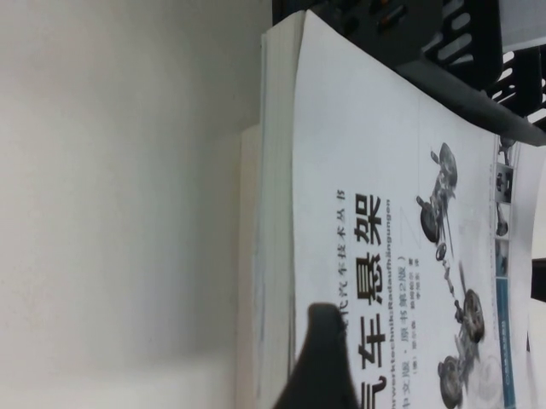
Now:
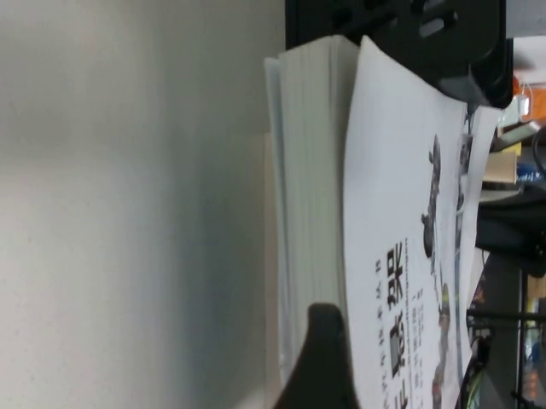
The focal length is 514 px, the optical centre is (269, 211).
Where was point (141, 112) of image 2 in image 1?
[64, 85]
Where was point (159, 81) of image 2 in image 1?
[87, 65]
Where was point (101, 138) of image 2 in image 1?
[18, 97]
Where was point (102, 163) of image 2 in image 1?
[17, 116]
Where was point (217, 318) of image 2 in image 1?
[142, 276]
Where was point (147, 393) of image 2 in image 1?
[47, 316]
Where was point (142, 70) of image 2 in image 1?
[68, 54]
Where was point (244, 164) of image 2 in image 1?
[188, 150]
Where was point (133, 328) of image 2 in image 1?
[37, 256]
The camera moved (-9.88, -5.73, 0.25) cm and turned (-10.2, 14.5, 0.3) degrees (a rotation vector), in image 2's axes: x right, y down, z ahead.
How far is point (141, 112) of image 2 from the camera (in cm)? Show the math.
Match in image 1: (64, 85)
Lens distortion: small
Corrected for the turn = (64, 85) rotated by (10.2, -14.5, -0.3) degrees = (-132, -46)
Shift in x = -132 - 141 = -273 px
Pixels from centre = -132 - 269 = -401 px
Depth = (focal length * move right - pixels from centre * move ahead) / shift = (514 * (-9.88) - (-401) * 0.25) / (-273) = (-5078.32 - (-100.25)) / (-273) = -4978.07 / (-273) = 18.2 cm
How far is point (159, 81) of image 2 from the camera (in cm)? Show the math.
Match in image 1: (87, 65)
Lens distortion: small
Corrected for the turn = (87, 65) rotated by (10.2, -14.5, -0.3) degrees = (-102, -69)
Shift in x = -102 - 159 = -261 px
Pixels from centre = -102 - 269 = -371 px
Depth = (focal length * move right - pixels from centre * move ahead) / shift = (514 * (-9.88) - (-371) * 0.25) / (-261) = (-5078.32 - (-92.75)) / (-261) = -4985.57 / (-261) = 19.1 cm
